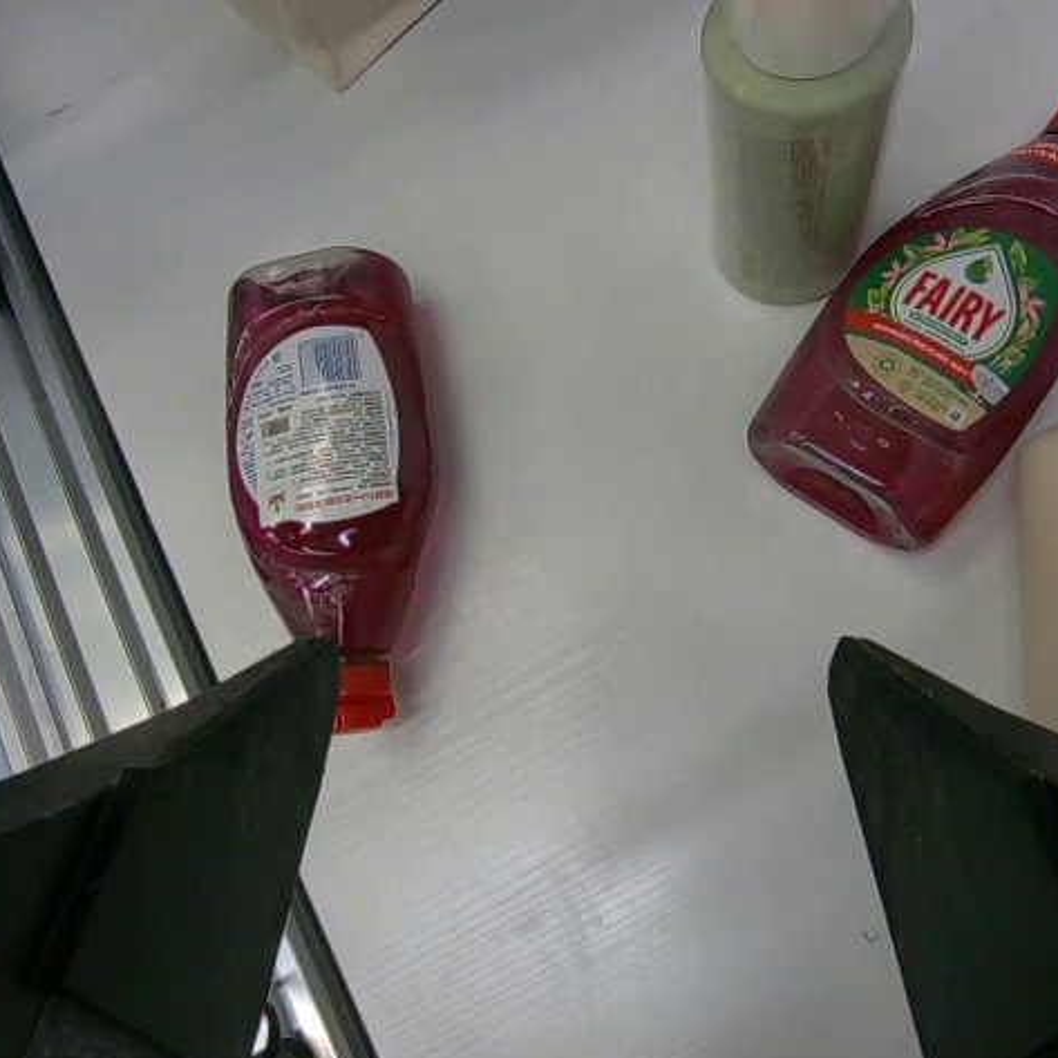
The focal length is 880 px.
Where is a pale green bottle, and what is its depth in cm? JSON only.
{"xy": [801, 72], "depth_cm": 27.4}
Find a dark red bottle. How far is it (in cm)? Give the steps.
Position in the image: (329, 441)
Edges: (320, 252), (345, 730)
Span in the image = √((345 − 320)² + (730 − 252)²) = 479 px
True span ≈ 20.7 cm
Depth = focal length × true span / span in the image = 880 × 20.7 / 479 = 38.0 cm
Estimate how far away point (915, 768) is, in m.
0.114
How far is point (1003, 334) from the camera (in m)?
0.326
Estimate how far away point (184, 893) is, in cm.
9.5
